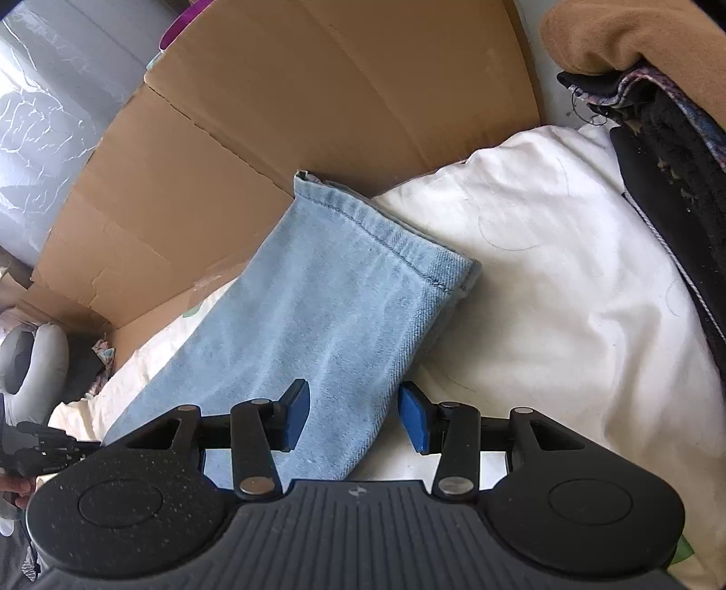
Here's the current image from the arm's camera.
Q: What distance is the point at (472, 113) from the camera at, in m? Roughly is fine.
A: Around 0.19 m.
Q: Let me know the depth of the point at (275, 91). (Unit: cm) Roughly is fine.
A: Around 17 cm.
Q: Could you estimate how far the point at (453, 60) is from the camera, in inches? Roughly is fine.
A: Around 6 in.
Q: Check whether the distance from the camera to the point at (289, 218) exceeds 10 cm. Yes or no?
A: Yes.
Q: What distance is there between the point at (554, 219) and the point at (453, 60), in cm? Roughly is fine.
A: Around 11 cm.
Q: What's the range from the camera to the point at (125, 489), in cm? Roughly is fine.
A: Around 4 cm.
